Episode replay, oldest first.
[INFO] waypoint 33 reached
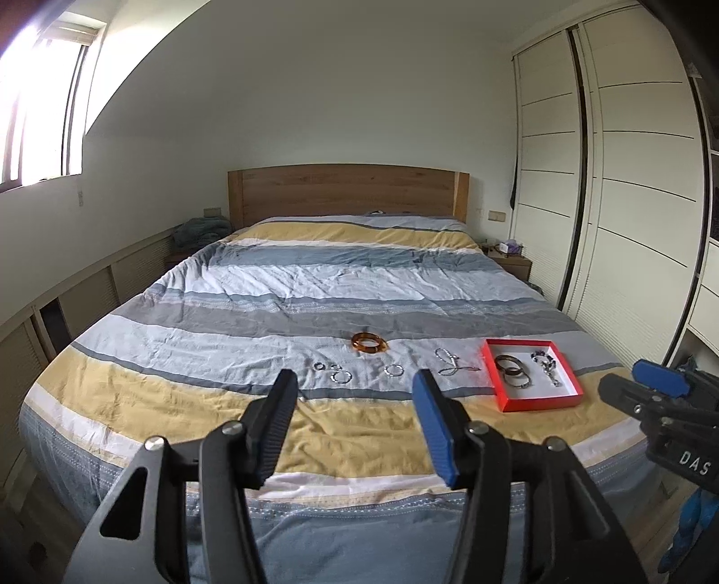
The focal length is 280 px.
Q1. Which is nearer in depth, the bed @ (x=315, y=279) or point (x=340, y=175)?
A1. the bed @ (x=315, y=279)

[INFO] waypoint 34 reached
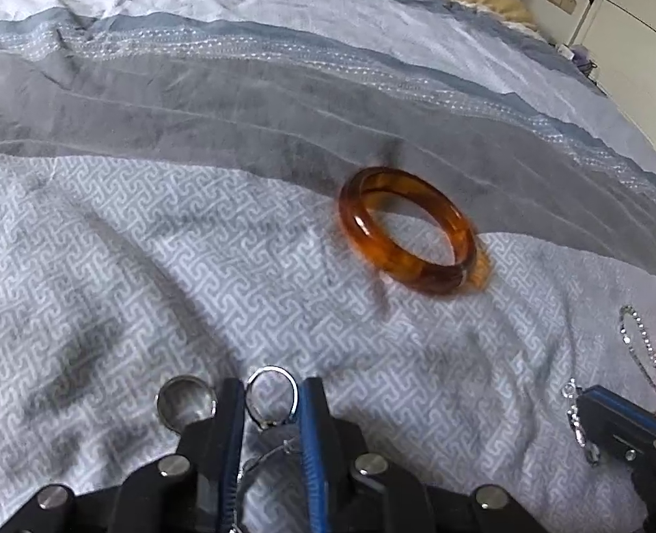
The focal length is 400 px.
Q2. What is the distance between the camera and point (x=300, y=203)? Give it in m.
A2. 0.18 meters

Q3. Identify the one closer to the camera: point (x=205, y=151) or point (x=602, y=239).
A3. point (x=205, y=151)

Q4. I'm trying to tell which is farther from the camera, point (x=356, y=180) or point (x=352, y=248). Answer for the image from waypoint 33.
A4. point (x=356, y=180)

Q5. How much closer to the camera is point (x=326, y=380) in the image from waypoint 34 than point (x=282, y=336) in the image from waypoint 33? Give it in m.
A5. 0.54 meters

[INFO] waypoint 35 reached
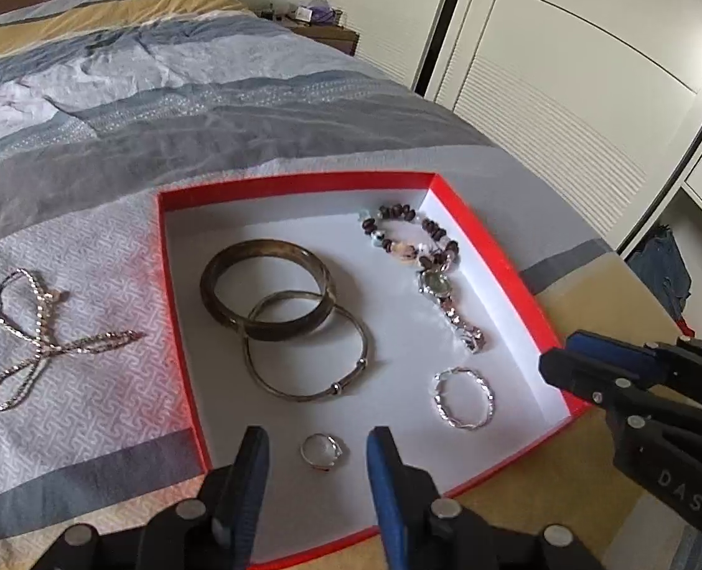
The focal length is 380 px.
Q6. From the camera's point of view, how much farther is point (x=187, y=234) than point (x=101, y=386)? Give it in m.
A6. 0.07 meters

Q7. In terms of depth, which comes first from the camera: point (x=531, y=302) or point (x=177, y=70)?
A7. point (x=531, y=302)

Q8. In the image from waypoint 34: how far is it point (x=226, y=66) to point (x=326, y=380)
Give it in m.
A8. 0.23 meters

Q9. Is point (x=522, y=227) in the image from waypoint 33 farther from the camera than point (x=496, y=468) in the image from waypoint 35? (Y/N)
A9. Y

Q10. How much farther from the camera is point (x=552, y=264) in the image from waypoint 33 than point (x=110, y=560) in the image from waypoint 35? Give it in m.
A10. 1.53 meters

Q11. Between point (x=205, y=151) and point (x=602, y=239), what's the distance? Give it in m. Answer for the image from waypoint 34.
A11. 0.29 meters

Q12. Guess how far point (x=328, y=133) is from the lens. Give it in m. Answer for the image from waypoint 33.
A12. 1.79 meters

